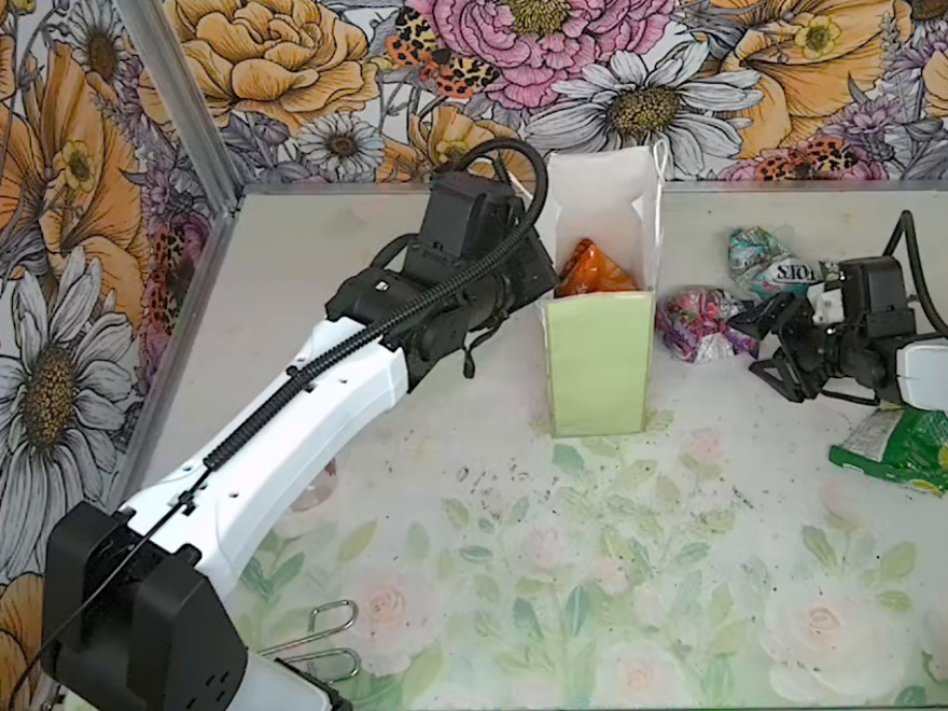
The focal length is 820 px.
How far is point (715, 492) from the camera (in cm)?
93.2
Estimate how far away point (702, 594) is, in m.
0.860
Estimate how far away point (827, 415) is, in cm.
99.8
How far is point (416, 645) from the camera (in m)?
0.829
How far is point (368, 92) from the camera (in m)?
1.141
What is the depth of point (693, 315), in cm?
101.5
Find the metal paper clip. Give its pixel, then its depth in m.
(291, 647), 0.826 m
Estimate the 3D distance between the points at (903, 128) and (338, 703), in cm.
102.2
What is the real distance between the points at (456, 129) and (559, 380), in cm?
48.7
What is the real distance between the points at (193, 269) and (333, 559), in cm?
53.5
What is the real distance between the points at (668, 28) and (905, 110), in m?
0.379
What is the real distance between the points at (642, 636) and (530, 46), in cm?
72.5
